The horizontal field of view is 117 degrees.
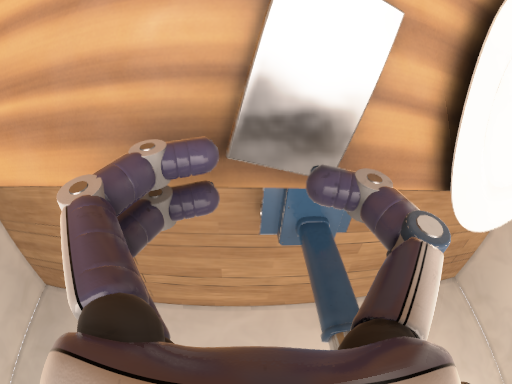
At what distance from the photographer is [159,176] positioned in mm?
96

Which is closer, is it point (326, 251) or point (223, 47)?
point (223, 47)

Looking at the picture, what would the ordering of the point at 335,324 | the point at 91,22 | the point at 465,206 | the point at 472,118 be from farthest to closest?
the point at 335,324
the point at 465,206
the point at 472,118
the point at 91,22

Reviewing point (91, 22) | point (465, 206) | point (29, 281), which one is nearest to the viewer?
point (91, 22)

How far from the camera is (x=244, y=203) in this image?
1511 millimetres

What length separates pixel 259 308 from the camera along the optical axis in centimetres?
228.2

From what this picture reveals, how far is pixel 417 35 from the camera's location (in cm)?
10.4

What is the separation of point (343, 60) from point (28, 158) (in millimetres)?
220

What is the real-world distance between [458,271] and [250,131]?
3709 millimetres

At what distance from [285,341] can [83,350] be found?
240.7cm

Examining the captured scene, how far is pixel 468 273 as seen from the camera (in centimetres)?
227.2

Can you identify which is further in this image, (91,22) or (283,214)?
(283,214)

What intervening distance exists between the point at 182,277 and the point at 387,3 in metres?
2.142

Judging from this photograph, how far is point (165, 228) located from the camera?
11.0 centimetres

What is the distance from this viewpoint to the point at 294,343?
198.7 cm

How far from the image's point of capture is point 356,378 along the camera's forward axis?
27 millimetres

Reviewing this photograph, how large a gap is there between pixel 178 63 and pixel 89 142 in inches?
3.06

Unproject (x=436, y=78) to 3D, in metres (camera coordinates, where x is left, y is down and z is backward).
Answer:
(-0.115, -0.072, -0.119)

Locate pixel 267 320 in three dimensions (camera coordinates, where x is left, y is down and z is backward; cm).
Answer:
(-11.0, 122.5, -217.8)

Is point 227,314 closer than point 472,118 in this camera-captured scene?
No

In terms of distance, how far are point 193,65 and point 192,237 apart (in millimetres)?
1646

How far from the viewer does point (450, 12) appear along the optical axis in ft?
0.301

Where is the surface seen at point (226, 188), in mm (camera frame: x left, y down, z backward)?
(170, -20, -1437)
